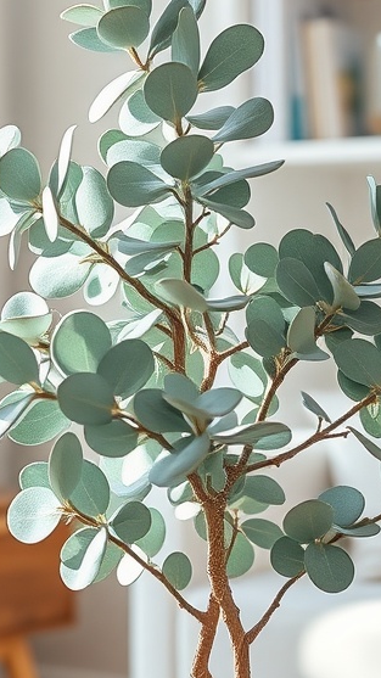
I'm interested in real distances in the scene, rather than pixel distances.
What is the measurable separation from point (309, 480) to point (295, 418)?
0.19 m

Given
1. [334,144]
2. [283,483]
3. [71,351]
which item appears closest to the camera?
[71,351]

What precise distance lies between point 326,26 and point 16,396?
2.32m

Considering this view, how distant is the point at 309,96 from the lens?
9.76 feet

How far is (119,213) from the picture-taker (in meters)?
3.44

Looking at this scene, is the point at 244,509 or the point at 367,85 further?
the point at 367,85

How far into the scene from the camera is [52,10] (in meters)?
3.60

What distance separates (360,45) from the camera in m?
3.12

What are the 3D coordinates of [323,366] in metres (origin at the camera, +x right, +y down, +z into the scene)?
(0.28, 0.06, 3.06)

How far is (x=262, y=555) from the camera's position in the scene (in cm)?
238

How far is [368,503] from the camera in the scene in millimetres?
2370

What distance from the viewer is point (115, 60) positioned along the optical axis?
11.4 ft

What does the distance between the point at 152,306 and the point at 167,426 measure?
0.14 m

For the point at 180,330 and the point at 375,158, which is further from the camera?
the point at 375,158

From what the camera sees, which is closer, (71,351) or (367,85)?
(71,351)

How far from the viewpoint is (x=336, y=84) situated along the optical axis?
9.77 ft

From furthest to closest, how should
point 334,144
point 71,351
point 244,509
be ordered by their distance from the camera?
point 334,144, point 244,509, point 71,351

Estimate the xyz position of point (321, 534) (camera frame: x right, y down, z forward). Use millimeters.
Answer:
(73, 108, 798)

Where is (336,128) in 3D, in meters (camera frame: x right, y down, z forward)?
(0.29, -0.42, 2.95)

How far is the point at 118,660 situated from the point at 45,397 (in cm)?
284

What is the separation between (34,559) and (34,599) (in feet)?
0.28

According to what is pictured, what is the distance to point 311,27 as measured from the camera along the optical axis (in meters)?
2.96

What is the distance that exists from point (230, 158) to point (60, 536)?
982 millimetres
